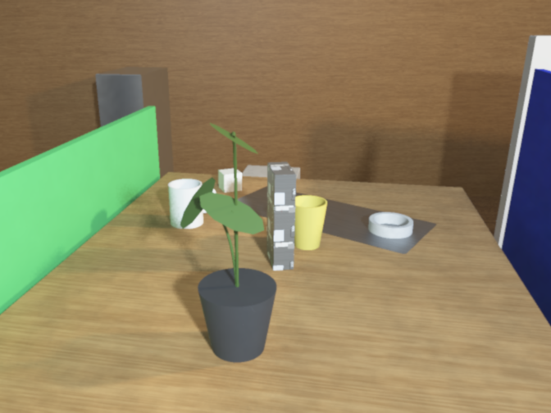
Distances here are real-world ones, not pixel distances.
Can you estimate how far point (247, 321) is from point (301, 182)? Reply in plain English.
My estimate is 84 centimeters.

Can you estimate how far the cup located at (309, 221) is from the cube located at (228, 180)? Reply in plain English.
My estimate is 41 centimeters.

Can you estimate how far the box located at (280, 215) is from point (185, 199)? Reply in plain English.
My estimate is 29 centimeters.

